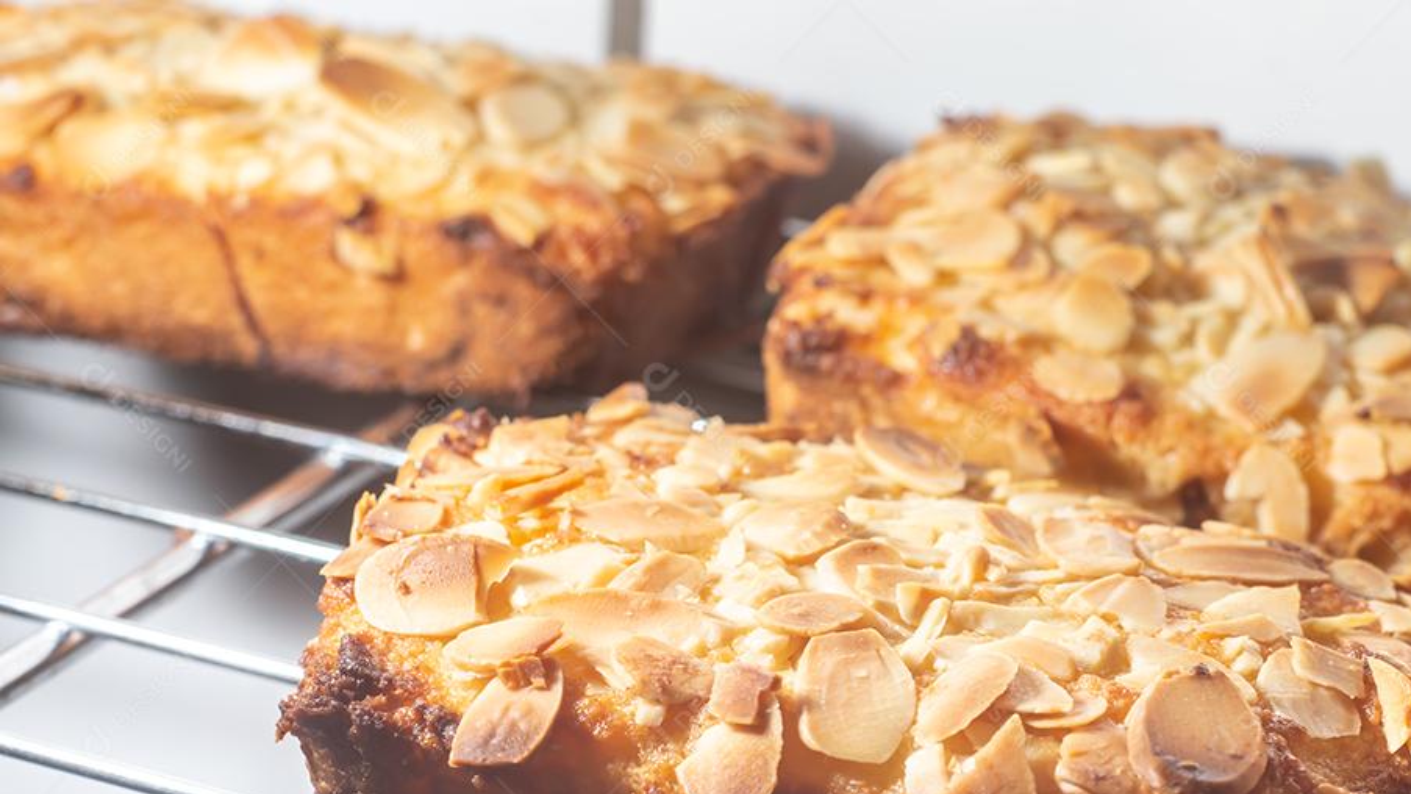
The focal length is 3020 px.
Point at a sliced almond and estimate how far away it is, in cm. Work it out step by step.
Position in the image: (1235, 563)
Edge pixels: (1150, 555), (1324, 571)
Apparent size = sqrt((1324 - 1150)**2 + (571 - 555)**2) = 175 px
True size ~ 2.1 cm
Distance from the camera = focal length * true size / apparent size = 3020 * 2.1 / 175 = 36.2 cm
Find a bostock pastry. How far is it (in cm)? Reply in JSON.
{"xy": [910, 735], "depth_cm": 32.5}
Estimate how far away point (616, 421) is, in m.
0.389
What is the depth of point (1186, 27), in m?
0.481
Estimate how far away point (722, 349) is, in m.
0.482
